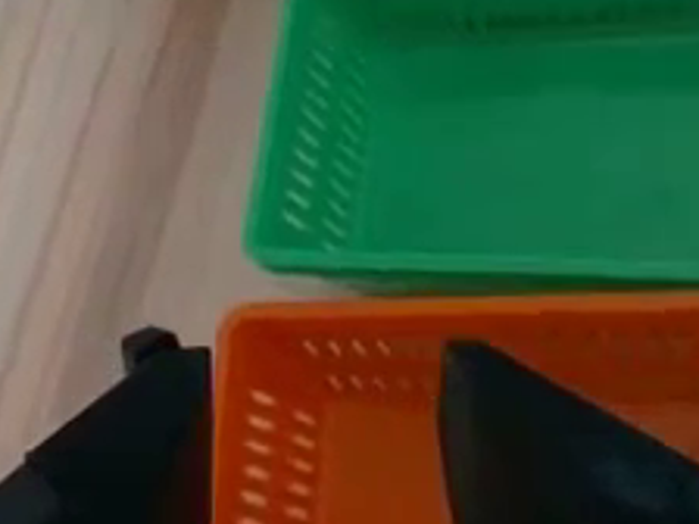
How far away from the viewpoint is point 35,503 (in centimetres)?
6.7

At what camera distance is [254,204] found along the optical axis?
302 millimetres

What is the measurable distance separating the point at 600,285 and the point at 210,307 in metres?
0.15

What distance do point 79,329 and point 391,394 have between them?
0.13 meters

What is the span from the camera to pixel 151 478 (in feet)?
0.24

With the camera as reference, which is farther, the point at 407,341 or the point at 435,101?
the point at 435,101

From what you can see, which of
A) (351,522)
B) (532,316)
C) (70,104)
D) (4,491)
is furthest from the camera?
(70,104)

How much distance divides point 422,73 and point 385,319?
0.12m

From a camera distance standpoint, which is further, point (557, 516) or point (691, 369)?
point (691, 369)

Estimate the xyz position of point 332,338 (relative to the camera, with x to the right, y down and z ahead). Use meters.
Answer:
(-0.006, 0.022, 0.295)

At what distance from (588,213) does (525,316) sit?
82 mm

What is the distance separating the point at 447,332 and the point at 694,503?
0.21m

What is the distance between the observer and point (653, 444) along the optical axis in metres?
0.08

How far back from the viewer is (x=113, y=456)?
0.07 metres

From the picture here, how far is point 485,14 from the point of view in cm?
34.6

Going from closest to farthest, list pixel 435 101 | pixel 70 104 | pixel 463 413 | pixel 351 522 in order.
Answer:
pixel 463 413 → pixel 351 522 → pixel 435 101 → pixel 70 104

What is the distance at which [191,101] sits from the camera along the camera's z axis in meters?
0.41

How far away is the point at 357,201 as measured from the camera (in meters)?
0.35

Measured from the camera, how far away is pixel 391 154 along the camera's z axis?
365mm

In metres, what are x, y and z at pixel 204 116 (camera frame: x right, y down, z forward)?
(-0.059, -0.059, 0.405)

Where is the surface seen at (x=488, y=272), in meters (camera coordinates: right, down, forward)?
(0.036, 0.003, 0.277)

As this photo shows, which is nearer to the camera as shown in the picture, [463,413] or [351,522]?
[463,413]

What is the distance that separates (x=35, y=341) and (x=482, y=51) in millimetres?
198
